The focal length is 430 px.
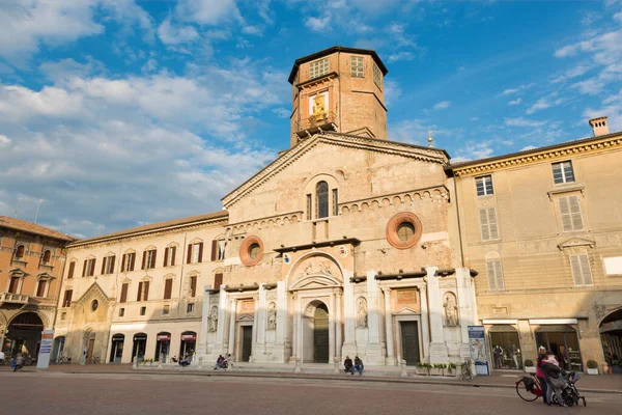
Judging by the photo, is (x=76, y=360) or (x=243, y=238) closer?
(x=243, y=238)

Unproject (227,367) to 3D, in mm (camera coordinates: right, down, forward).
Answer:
(-5305, 10181, 27375)

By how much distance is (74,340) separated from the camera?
1638 inches

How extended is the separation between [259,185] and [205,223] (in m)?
7.89

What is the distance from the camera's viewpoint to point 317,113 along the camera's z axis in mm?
34500

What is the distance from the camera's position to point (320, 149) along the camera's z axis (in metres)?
31.0

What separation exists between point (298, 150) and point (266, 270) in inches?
355

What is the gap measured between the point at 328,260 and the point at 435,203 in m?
7.69

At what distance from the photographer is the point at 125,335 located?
129 ft

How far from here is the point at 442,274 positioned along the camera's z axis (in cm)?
2397

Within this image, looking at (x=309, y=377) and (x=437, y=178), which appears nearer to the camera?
(x=309, y=377)

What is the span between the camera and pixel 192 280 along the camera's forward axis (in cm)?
3744

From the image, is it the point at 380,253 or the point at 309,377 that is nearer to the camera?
the point at 309,377

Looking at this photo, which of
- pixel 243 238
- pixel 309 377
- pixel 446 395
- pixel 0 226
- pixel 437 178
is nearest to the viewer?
pixel 446 395

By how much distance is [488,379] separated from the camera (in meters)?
19.5

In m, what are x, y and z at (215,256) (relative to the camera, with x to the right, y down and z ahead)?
(-8.20, 4.21, 36.84)

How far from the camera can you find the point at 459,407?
10922 mm

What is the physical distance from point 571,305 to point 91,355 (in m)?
39.5

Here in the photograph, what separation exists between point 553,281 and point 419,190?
8.72 metres

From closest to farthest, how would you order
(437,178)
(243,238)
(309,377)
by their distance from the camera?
(309,377) → (437,178) → (243,238)

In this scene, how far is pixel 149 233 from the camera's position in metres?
41.3

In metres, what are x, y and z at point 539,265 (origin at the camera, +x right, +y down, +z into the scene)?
(12.59, 3.17, 23.72)

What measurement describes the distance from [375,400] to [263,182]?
75.2 ft
